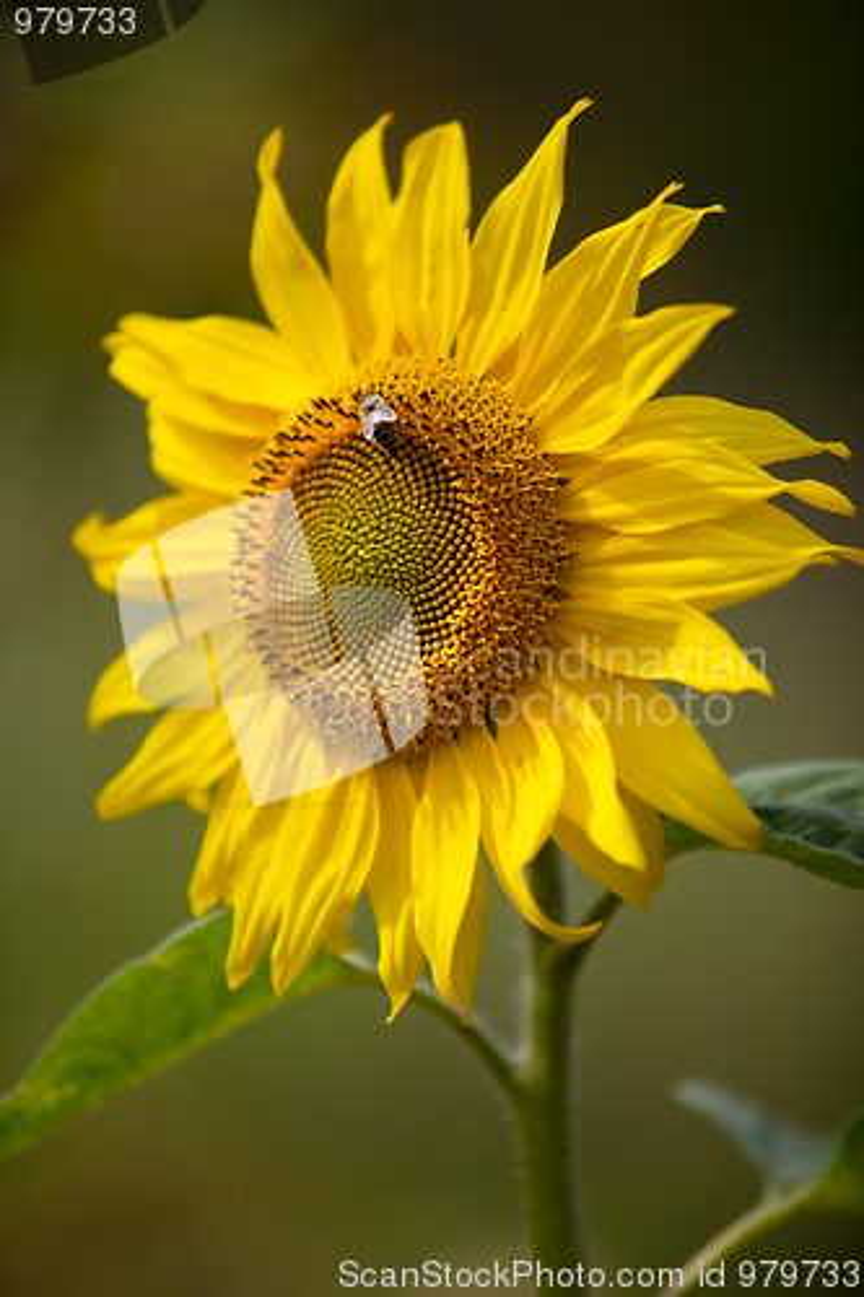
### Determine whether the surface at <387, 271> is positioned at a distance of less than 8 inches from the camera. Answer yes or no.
no

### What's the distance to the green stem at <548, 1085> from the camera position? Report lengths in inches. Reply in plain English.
From the viewpoint of this photo, the green stem at <548, 1085> is 12.3 inches away.

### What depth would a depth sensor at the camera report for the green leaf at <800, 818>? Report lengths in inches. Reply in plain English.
Measured from the camera, the green leaf at <800, 818> is 11.0 inches away.

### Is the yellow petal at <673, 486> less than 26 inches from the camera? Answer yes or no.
yes

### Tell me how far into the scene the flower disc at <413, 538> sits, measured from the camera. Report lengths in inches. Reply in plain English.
The flower disc at <413, 538> has a depth from the camera of 11.8 inches.

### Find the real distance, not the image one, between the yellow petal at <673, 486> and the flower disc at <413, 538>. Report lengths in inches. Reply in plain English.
In the real scene, the yellow petal at <673, 486> and the flower disc at <413, 538> are separated by 2.4 inches, point to point.

